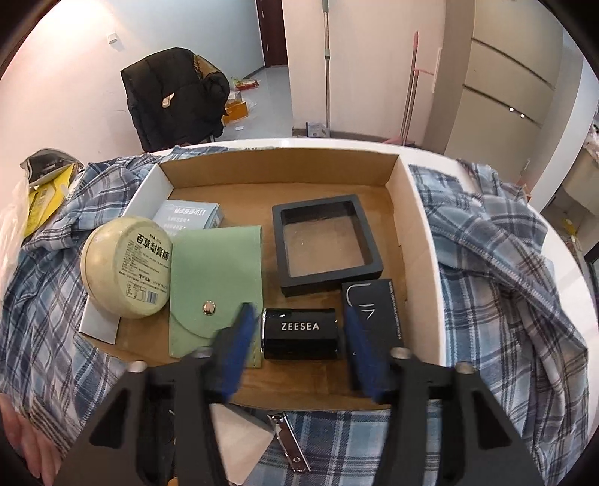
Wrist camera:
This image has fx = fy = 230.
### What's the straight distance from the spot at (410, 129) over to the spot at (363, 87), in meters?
Somewhere around 0.422m.

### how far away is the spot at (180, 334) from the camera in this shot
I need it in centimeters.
Maybe 13.8cm.

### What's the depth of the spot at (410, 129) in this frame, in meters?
Roughly 1.263m from the viewpoint.

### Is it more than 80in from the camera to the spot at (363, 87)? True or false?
False.

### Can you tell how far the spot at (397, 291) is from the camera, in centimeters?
15.2cm from the camera.

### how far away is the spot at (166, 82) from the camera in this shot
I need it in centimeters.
Depth: 86.8cm.

